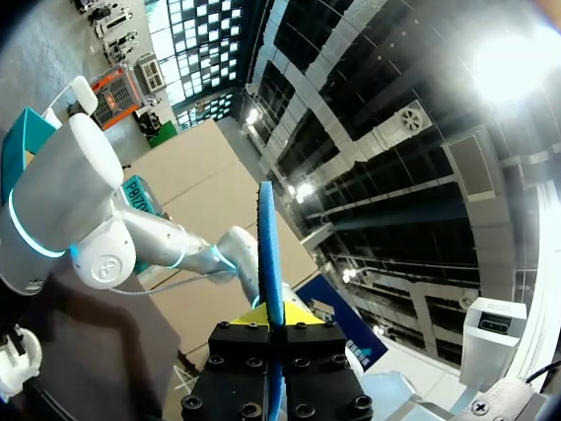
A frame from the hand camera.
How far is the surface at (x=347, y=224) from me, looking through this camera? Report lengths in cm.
Roughly 665.8cm
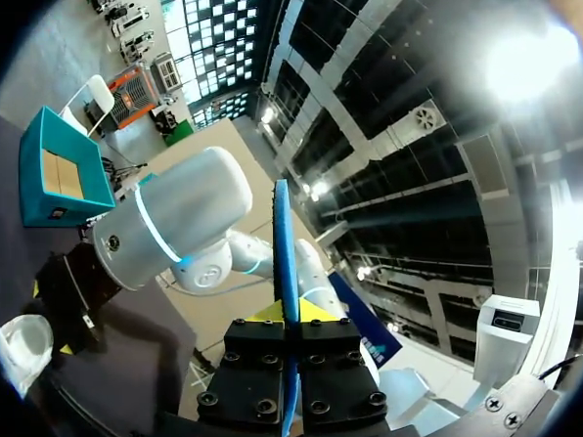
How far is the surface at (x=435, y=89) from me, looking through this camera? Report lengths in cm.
Roughly 278.8cm
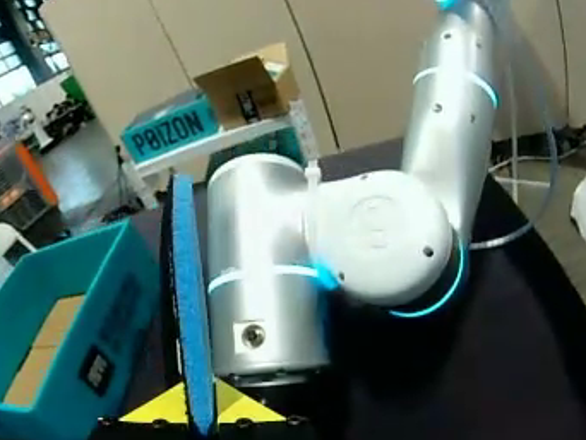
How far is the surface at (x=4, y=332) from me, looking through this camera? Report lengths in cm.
Roughly 49.7cm
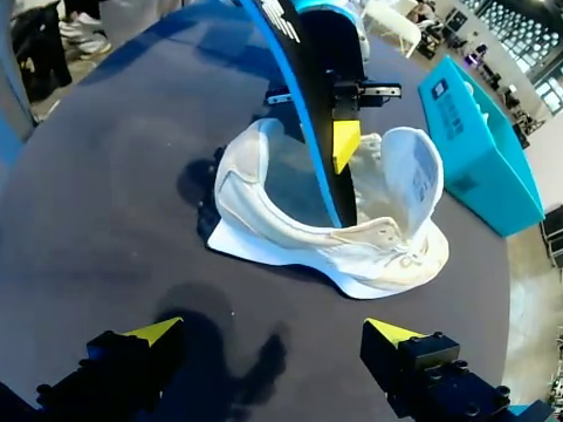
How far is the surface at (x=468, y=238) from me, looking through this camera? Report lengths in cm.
Roughly 36.9cm
